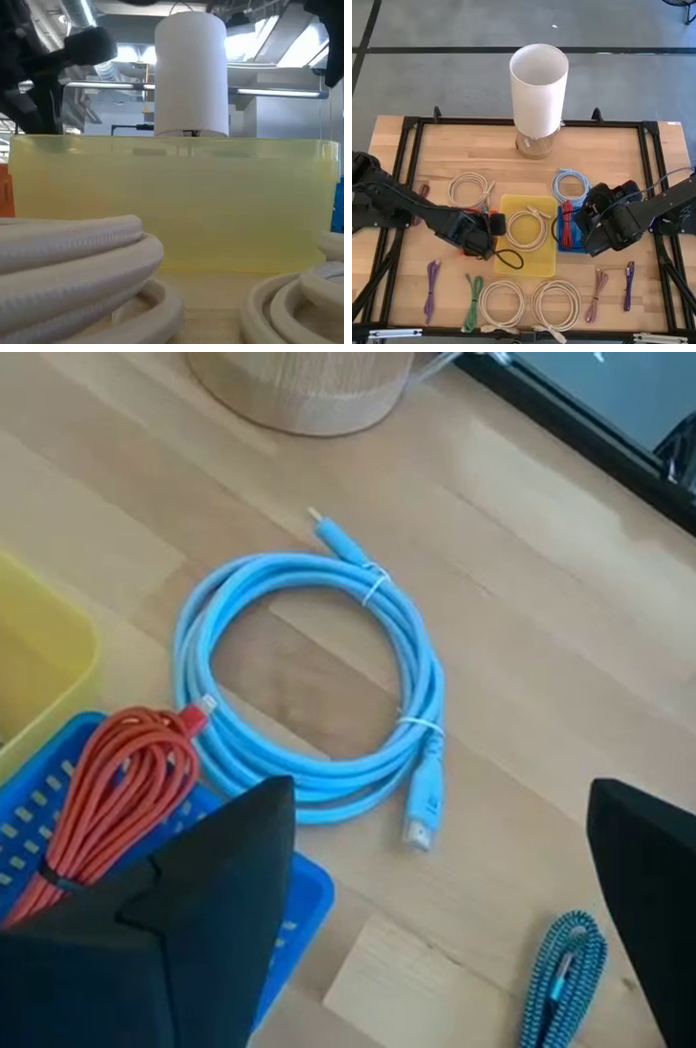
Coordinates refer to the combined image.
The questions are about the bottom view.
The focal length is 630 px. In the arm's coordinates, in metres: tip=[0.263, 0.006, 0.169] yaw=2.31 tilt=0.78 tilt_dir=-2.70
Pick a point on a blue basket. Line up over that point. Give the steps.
Blue basket: at (27, 864)
Where the gripper would land: (317, 881)
Error right in the image ≈ -0.100 m
Error up in the image ≈ 0.003 m
Image right, in the arm's axes = (cos(yaw), sin(yaw)) = (cos(2.31), sin(2.31)) = (-0.674, 0.739)
Image up, in the arm's axes = (-sin(yaw), cos(yaw)) = (-0.739, -0.674)
Move = error right × image right + error up × image up = -0.100 × (-0.674, 0.739) + 0.003 × (-0.739, -0.674) = (0.065, -0.076) m
Goal = tip + move = (0.263, 0.006) + (0.065, -0.076) = (0.328, -0.070) m
Distance to move = √(0.065² + (-0.076)²) = 0.100 m
Lined up to begin with (within 0.02 m)? 0.100 ≥ 0.02, so no
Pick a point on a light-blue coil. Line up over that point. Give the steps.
Light-blue coil: at (316, 700)
Where the gripper would land: (317, 881)
Error right in the image ≈ 0.004 m
Error up in the image ≈ 0.092 m
Image right, in the arm's axes = (cos(yaw), sin(yaw)) = (cos(2.31), sin(2.31)) = (-0.674, 0.739)
Image up, in the arm's axes = (-sin(yaw), cos(yaw)) = (-0.739, -0.674)
Move = error right × image right + error up × image up = 0.004 × (-0.674, 0.739) + 0.092 × (-0.739, -0.674) = (-0.071, -0.059) m
Goal = tip + move = (0.263, 0.006) + (-0.071, -0.059) = (0.192, -0.053) m
Distance to move = √((-0.071)² + (-0.059)²) = 0.092 m
Lined up to begin with (within 0.02 m)? 0.092 ≥ 0.02, so no
